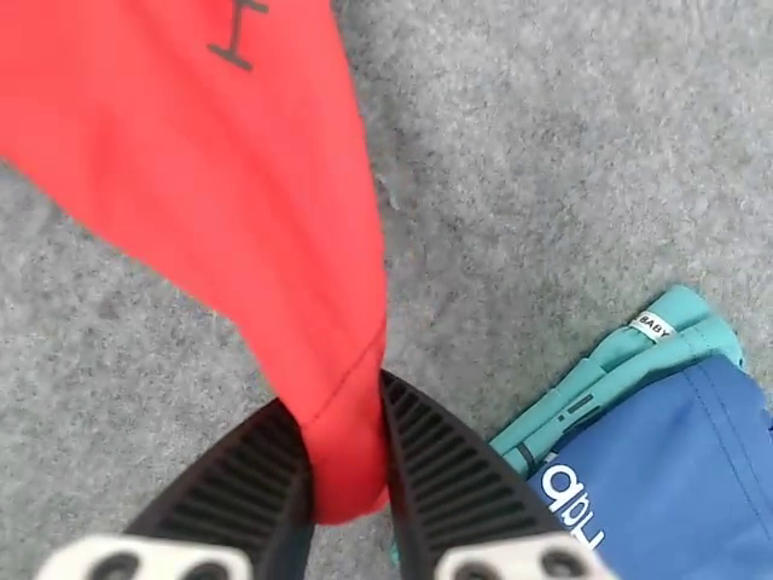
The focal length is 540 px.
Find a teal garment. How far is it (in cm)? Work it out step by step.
Location: (629, 359)
Edges: (503, 430), (721, 319)
Size in pixels = √((721 - 503)² + (430 - 319)²) = 245 px
True size ≈ 10.1 cm
Distance = focal length · true size / size in pixels = 540 · 10.1 / 245 = 22.3 cm
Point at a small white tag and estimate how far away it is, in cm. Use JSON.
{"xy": [647, 323], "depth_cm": 24.1}
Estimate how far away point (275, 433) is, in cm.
10.6
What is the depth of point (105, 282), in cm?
18.2
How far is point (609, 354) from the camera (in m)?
0.24
